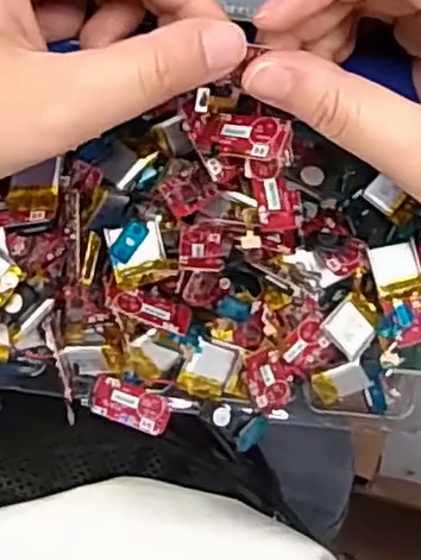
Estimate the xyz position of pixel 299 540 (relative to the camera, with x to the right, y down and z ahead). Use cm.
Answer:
(3.9, 11.6, 35.0)

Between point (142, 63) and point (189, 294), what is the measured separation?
0.354 ft

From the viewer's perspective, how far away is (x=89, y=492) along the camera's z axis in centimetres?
36.0

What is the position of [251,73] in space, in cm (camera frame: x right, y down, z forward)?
(1.1, -5.6, 20.3)

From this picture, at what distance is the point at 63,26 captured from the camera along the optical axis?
227 millimetres

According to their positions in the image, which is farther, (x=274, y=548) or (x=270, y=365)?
(x=274, y=548)

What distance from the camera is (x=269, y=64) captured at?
20.2cm

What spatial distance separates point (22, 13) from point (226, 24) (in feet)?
0.174

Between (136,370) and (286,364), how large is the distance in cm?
5.7

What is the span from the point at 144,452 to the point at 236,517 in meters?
0.058

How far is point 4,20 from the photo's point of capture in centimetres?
17.5

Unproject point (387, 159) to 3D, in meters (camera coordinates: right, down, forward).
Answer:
(0.049, -0.034, 0.211)

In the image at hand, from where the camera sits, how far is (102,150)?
0.895 ft

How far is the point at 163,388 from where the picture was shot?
29.2cm

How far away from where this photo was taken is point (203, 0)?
0.195 metres

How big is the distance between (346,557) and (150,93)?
2.208 feet

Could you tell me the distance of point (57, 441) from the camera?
1.246 ft

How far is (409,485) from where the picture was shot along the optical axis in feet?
2.631

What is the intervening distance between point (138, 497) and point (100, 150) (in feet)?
0.555
